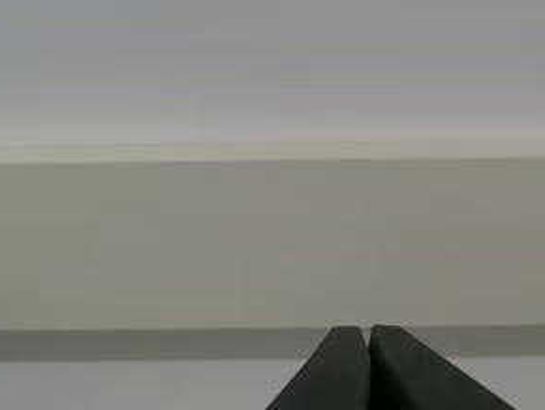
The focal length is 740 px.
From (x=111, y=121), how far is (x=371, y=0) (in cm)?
16.8

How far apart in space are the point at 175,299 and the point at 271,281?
0.06 meters

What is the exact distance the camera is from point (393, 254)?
44.4 centimetres

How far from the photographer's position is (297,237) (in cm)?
44.0

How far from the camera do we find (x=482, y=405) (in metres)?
0.07

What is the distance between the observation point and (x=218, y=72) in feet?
1.42

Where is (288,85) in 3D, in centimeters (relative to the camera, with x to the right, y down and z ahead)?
(1.0, -7.0, 43.6)

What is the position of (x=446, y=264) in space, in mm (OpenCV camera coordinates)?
(106, 36, 447)

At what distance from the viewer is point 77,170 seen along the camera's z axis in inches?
16.76

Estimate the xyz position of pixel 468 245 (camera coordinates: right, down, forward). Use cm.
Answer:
(11.9, 2.5, 44.2)

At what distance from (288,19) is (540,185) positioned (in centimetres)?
17.5

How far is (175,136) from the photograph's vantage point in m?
0.45

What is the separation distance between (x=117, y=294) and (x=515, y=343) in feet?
0.87

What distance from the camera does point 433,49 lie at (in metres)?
0.43

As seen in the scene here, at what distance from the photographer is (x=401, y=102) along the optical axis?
1.446 feet

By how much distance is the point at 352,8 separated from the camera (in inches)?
16.59

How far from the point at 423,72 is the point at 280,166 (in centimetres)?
10.2

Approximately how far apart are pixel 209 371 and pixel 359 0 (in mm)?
259
